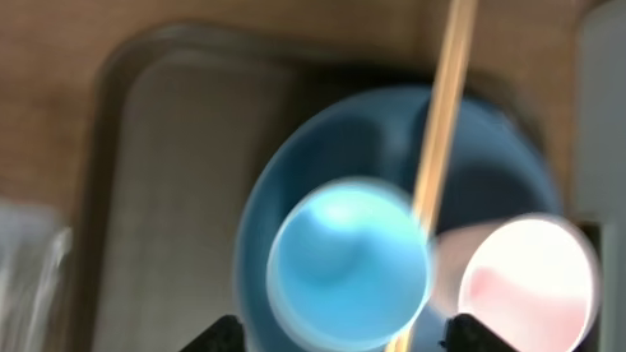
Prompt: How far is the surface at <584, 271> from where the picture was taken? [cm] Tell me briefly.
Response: The surface at <584, 271> appears at a camera distance of 20 centimetres.

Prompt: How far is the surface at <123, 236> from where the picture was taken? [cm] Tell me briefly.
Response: The surface at <123, 236> appears at a camera distance of 26 centimetres.

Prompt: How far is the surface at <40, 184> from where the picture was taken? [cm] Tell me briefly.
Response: The surface at <40, 184> appears at a camera distance of 25 centimetres.

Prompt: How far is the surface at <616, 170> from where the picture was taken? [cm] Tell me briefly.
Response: The surface at <616, 170> appears at a camera distance of 27 centimetres.

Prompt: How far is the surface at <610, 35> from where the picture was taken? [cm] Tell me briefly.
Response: The surface at <610, 35> appears at a camera distance of 29 centimetres.

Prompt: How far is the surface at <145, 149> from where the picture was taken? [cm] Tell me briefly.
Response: The surface at <145, 149> appears at a camera distance of 26 centimetres.

